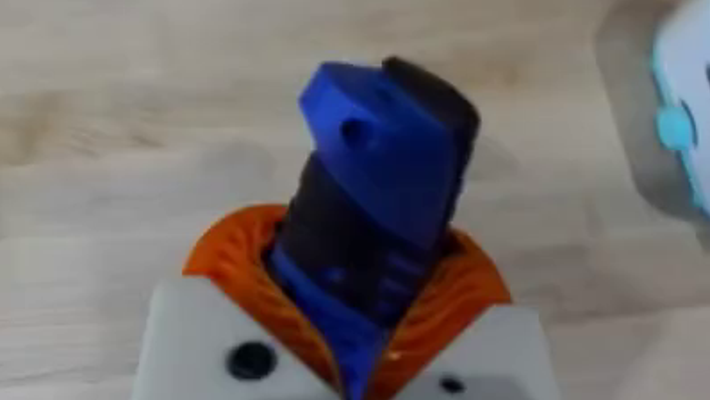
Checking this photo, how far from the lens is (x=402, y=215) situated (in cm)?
16.2

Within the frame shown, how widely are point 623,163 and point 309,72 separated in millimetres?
202

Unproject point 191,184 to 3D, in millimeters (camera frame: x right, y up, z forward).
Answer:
(-103, 10, 409)

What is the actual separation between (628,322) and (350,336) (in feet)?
0.931

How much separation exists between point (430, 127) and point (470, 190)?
0.250 m

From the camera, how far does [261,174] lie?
40.8 cm

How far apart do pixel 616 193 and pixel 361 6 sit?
196 millimetres

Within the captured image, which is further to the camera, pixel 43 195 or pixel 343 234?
pixel 43 195

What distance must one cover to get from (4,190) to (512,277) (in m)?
0.324

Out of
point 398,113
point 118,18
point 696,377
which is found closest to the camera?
point 398,113

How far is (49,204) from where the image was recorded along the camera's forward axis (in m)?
0.411

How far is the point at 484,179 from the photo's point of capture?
15.87 inches

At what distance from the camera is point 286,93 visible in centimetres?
41.1

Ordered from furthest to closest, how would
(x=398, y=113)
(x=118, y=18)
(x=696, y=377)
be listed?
1. (x=118, y=18)
2. (x=696, y=377)
3. (x=398, y=113)

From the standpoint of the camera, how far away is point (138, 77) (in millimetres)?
416

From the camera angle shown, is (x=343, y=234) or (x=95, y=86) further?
(x=95, y=86)

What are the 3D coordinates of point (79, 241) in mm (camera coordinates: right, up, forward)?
(-173, -26, 408)

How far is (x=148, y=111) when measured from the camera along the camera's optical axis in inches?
16.28

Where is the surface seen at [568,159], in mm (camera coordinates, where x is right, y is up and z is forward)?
(131, 25, 402)

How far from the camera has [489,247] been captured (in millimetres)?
400

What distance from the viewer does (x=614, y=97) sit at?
404mm

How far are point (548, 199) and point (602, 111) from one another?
64mm
